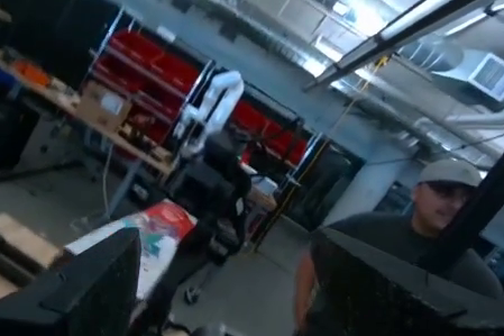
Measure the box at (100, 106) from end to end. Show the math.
True size ~ 35.3 cm
Endpoints: (81, 97), (125, 119)
Apparent size = sqrt((125 - 81)**2 + (119 - 97)**2) = 49 px
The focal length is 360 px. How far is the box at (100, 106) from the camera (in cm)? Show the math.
Depth = focal length * true size / apparent size = 360 * 35.3 / 49 = 259.3 cm
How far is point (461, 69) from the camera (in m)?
3.40
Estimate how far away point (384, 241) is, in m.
1.13
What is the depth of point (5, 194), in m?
2.72
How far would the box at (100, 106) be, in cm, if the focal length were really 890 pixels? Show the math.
Depth = focal length * true size / apparent size = 890 * 35.3 / 49 = 641.2 cm
